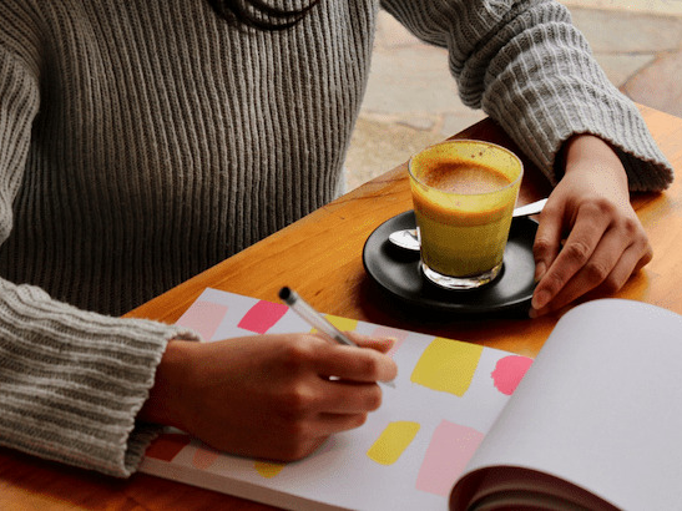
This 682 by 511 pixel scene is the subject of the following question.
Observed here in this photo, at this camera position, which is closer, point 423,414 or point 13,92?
point 423,414

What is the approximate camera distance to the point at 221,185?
0.92 meters

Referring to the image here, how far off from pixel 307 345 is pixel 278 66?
507mm

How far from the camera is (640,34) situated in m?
3.19

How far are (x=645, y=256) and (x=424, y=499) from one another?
37cm

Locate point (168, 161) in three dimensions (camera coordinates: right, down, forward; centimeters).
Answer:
(-20, -11, 87)

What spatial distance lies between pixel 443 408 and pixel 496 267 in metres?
0.20

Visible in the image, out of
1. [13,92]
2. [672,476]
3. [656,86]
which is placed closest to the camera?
[672,476]

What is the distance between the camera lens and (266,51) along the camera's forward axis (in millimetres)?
922

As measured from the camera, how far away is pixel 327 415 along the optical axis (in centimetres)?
54

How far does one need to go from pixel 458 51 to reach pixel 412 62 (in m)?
2.19

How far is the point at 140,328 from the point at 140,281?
0.38 meters

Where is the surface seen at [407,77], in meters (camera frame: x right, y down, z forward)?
(0.28, -0.74, 3.07)

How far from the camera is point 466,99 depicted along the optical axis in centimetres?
111

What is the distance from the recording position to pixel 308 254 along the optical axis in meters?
0.76

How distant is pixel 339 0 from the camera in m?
0.98

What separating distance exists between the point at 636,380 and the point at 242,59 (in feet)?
2.00

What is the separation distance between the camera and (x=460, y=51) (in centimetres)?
105

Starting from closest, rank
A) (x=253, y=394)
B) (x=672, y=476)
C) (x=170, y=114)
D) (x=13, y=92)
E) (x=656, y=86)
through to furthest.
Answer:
(x=672, y=476) → (x=253, y=394) → (x=13, y=92) → (x=170, y=114) → (x=656, y=86)

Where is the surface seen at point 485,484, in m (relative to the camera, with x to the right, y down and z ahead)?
(0.09, 0.14, 0.46)

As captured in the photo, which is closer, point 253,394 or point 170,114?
point 253,394

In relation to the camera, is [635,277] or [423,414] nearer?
[423,414]

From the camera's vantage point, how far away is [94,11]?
2.59 feet
